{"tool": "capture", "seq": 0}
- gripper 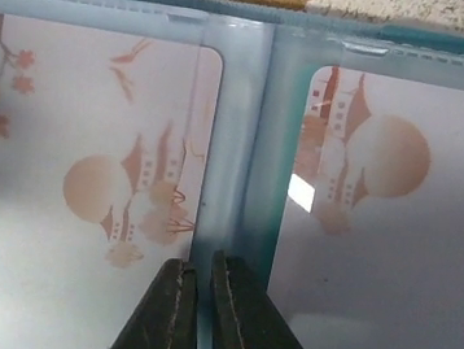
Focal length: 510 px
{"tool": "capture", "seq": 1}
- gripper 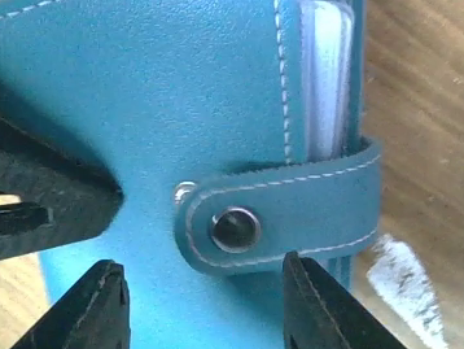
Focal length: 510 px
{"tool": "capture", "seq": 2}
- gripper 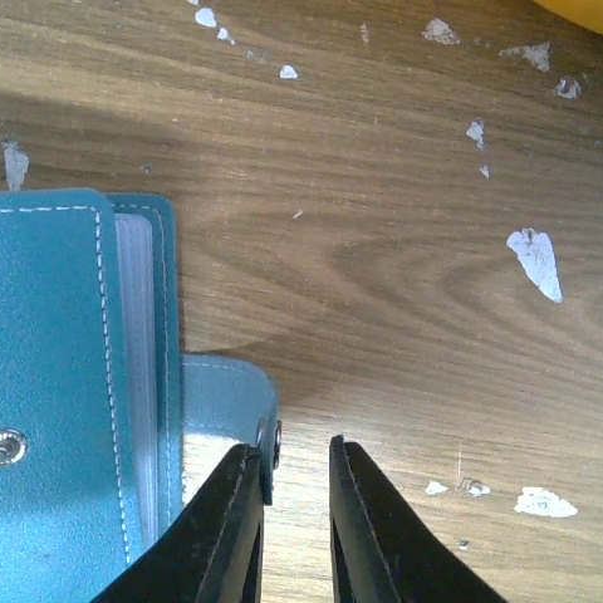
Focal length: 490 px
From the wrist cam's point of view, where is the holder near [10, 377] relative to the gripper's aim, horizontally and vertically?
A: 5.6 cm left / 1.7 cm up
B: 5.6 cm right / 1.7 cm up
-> A
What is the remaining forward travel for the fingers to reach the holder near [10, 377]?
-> 0.7 cm
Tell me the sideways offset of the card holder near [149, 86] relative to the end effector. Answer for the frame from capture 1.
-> 1.1 cm left
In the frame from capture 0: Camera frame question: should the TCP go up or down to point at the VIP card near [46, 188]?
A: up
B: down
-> A
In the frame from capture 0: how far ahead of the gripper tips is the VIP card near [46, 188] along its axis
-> 0.8 cm
